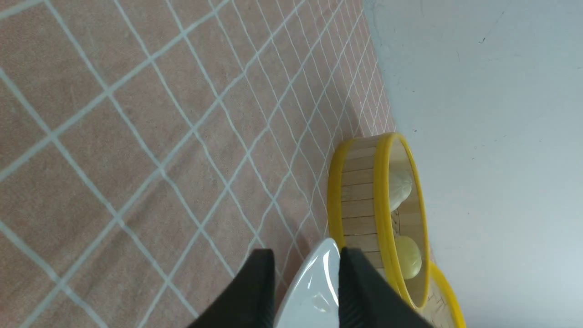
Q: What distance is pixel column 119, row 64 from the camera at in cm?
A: Approx. 21.1cm.
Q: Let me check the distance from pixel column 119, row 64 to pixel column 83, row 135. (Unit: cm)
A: Approx. 4.5cm.
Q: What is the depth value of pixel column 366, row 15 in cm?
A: Approx. 73.3cm.
